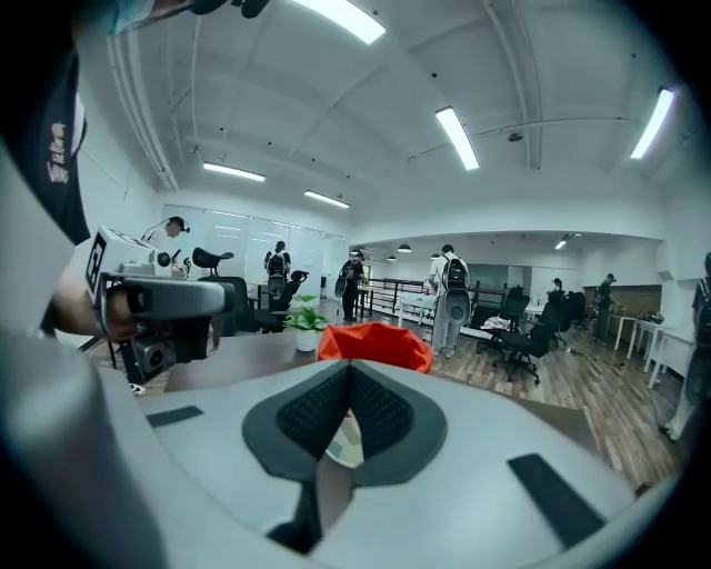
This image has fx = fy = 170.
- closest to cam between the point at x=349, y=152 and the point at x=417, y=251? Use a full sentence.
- Of the point at x=349, y=152 and the point at x=417, y=251, nearest the camera position is the point at x=349, y=152.
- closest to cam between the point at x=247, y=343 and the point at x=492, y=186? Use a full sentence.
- Of the point at x=247, y=343 and the point at x=492, y=186, nearest the camera position is the point at x=247, y=343.
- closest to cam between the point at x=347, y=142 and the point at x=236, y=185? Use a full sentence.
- Of the point at x=347, y=142 and the point at x=236, y=185, nearest the camera position is the point at x=347, y=142.
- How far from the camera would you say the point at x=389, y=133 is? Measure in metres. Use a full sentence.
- The point at x=389, y=133 appears at a camera distance of 2.44 metres.
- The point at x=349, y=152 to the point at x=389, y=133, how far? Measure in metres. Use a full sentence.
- A string stretched from the point at x=349, y=152 to the point at x=389, y=133 would measure 1.00 metres.
